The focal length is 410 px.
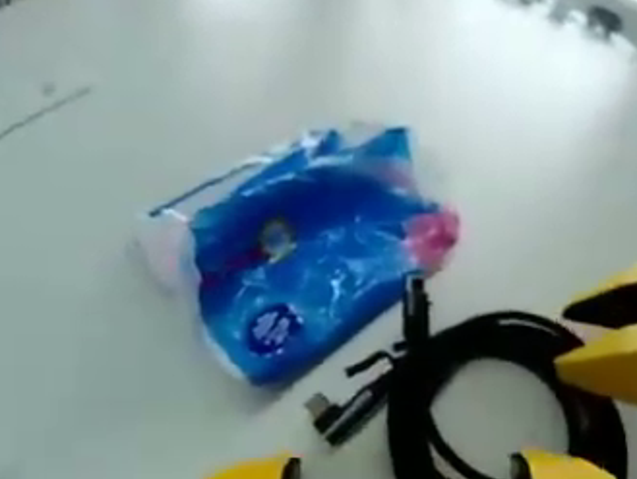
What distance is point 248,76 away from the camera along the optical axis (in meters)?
0.309

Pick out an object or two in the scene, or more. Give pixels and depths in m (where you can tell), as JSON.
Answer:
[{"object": "white table", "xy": [86, 61], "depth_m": 0.321}, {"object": "coiled black cable", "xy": [500, 427]}, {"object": "blue plastic pack", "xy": [301, 249], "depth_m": 0.180}]

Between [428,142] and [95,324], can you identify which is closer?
[95,324]

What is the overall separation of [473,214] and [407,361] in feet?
0.393

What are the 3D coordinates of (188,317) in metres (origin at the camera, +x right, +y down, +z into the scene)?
(-0.055, 0.031, 0.165)

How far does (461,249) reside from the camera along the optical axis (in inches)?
8.20

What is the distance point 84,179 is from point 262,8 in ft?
1.086

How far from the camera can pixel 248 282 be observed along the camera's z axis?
16.4cm

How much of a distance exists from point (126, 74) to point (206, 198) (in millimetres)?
184

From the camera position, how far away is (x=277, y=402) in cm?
14.5

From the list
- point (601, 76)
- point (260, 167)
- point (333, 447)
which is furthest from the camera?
point (601, 76)

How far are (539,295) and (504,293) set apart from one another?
0.022 metres

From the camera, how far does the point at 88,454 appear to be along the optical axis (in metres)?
0.120

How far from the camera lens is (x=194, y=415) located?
0.137 metres

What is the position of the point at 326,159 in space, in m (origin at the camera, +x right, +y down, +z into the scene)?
(0.003, -0.037, 0.191)

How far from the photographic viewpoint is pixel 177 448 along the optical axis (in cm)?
12.8

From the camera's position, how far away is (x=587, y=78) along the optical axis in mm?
496

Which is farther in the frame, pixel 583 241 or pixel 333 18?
pixel 333 18
